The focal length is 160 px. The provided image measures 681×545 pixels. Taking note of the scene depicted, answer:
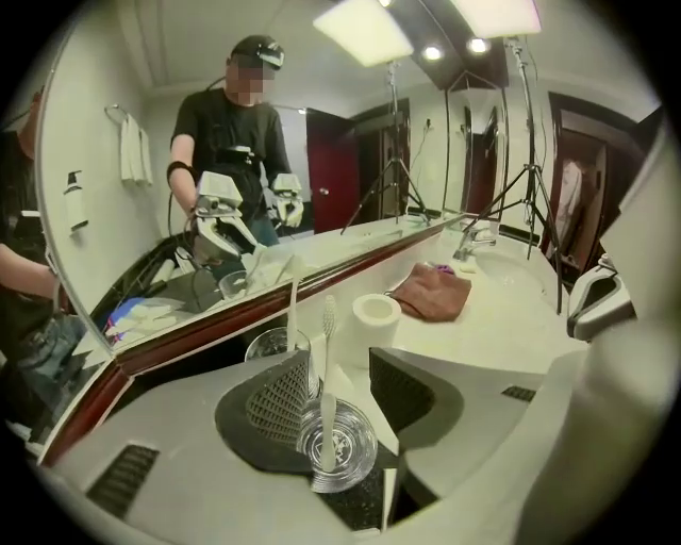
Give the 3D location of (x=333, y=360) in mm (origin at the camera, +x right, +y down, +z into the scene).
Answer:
(-4, 151, 245)

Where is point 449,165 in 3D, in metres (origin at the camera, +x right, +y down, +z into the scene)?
(0.945, -0.866, 1.030)

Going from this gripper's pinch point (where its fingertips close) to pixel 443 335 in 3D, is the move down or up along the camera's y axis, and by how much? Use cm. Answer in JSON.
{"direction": "down", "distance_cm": 7.9}

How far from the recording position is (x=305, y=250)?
0.69 metres

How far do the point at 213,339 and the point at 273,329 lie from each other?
77mm

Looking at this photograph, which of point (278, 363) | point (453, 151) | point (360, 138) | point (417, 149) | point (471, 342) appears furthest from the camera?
point (360, 138)

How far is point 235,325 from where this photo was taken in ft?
0.57

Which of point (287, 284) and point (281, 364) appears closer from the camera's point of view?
point (281, 364)

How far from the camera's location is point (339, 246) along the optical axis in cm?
72.8

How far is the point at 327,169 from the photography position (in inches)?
59.80

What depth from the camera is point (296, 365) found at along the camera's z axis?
0.09 m

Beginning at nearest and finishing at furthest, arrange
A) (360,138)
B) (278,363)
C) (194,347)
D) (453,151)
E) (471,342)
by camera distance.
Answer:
(278,363) < (194,347) < (471,342) < (453,151) < (360,138)

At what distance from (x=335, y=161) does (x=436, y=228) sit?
149.0cm

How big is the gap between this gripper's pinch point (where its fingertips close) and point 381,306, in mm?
120

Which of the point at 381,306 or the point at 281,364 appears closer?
the point at 281,364

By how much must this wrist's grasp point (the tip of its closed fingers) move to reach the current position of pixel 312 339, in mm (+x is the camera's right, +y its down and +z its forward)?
(-51, 74, 167)

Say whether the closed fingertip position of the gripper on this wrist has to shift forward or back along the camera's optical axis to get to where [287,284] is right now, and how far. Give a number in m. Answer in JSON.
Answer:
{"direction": "forward", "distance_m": 0.104}

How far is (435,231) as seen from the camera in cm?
51.3

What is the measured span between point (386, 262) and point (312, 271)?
0.19 metres

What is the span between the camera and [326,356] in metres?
0.25

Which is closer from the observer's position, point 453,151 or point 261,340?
point 261,340

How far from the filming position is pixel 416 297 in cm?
34.2

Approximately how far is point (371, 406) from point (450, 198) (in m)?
1.55

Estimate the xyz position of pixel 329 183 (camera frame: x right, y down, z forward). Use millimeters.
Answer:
(-70, -917, 1590)

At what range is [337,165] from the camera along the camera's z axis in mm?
1577

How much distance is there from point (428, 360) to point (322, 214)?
173.1cm

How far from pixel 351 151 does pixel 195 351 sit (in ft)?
6.91
